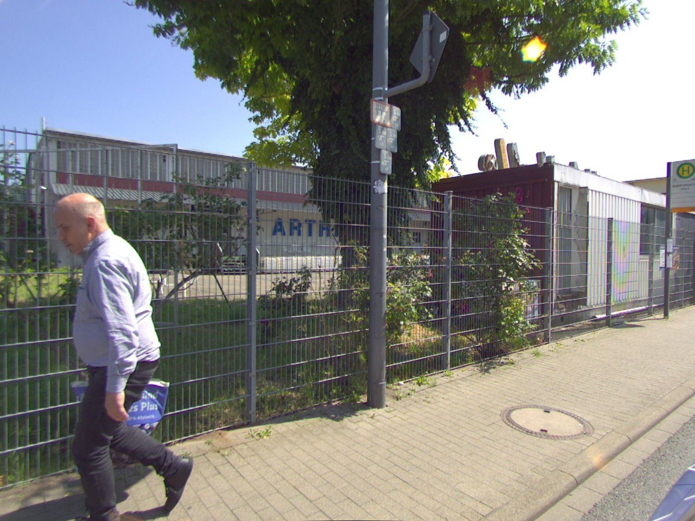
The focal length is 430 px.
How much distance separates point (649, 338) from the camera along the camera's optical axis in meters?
7.11

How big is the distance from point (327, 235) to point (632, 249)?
937 centimetres

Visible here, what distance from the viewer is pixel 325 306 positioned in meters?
4.04

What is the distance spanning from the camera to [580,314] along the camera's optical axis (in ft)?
28.0

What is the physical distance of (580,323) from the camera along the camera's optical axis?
8.34 meters

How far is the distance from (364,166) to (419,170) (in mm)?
1002

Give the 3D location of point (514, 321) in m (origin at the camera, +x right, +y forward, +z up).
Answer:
(2.28, 5.87, -0.80)

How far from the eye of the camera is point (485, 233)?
5667 mm

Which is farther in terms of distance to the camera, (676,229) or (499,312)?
(676,229)

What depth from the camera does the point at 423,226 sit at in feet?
15.3

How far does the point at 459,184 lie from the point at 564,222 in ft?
7.52

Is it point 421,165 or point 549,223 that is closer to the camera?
point 549,223

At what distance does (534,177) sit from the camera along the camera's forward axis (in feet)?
26.7

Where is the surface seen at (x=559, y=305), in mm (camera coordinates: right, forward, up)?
(3917, 7922, -798)

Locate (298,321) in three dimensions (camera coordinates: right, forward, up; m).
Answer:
(-0.87, 7.59, -1.03)

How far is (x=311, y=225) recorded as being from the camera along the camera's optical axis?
3.73 meters

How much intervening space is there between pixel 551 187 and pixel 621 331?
2808 mm

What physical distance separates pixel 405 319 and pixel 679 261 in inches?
323

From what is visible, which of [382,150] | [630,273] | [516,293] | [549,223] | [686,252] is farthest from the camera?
[686,252]

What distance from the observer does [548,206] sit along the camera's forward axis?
26.1 feet

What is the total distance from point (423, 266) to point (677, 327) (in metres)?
6.50

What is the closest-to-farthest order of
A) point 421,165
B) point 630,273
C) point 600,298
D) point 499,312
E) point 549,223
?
point 499,312 < point 549,223 < point 421,165 < point 600,298 < point 630,273
